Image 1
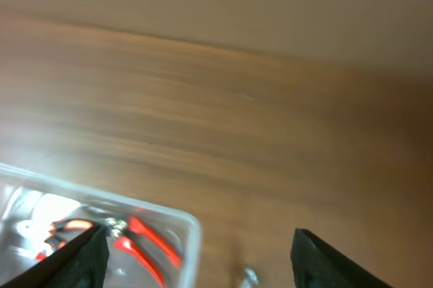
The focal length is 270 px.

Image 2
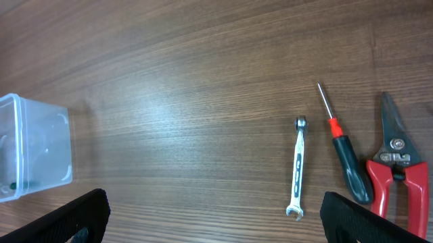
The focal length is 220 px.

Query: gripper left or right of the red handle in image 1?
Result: Right.
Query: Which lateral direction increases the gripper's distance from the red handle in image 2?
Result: Left.
